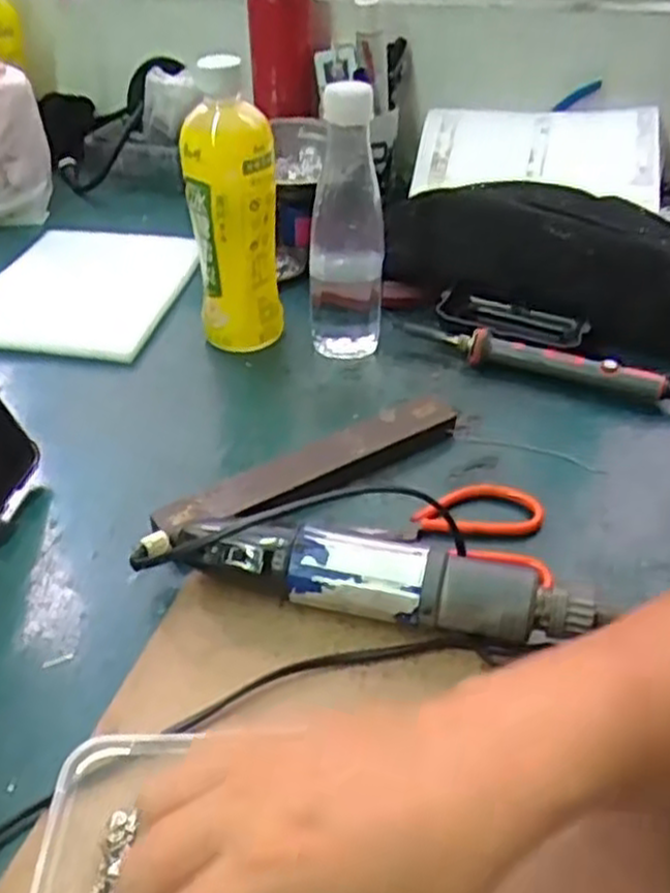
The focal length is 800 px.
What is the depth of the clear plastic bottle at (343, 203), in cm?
57.8
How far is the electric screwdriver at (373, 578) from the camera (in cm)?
41.2
